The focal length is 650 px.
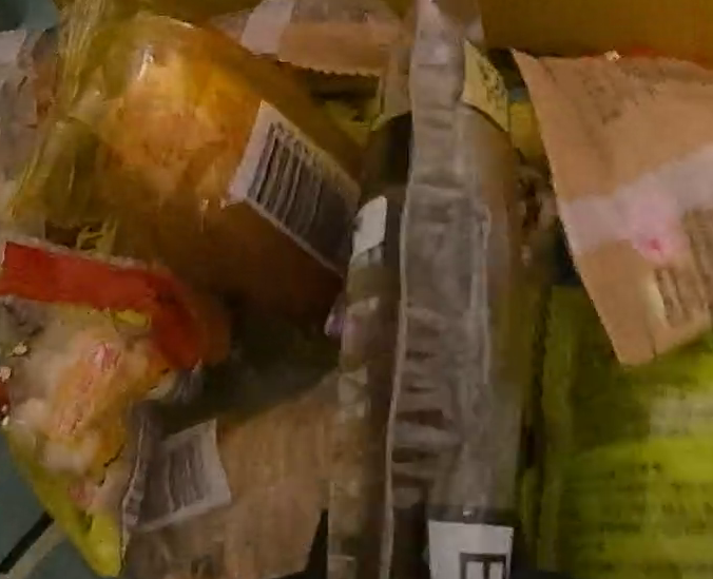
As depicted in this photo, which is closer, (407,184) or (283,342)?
(407,184)

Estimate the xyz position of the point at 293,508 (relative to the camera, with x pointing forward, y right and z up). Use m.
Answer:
(0.128, -0.013, -0.045)

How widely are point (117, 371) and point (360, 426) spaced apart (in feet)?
0.20

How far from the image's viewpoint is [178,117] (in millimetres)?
121

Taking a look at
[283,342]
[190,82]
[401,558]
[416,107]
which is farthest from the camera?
[283,342]

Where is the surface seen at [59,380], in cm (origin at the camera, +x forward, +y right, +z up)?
(12.3, -6.1, -1.7)

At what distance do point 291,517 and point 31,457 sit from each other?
0.188 feet

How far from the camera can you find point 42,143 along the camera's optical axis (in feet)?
0.40

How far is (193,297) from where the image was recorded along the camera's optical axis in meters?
0.14

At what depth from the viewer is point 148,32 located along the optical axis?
124mm

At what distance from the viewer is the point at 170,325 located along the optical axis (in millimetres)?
133

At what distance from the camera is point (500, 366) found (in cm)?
9.3

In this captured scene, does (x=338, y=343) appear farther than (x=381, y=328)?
Yes

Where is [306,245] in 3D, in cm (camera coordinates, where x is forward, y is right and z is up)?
(13.4, -1.0, 0.9)

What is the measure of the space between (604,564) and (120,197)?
0.11m

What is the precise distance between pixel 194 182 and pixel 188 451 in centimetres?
5.6

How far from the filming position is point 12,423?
0.401 ft

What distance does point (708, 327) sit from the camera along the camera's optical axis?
96 mm

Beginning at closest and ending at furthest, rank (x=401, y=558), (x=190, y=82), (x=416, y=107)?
(x=401, y=558) → (x=416, y=107) → (x=190, y=82)

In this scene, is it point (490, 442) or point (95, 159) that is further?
point (95, 159)

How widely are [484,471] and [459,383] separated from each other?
0.01 meters

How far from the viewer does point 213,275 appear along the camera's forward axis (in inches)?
5.32
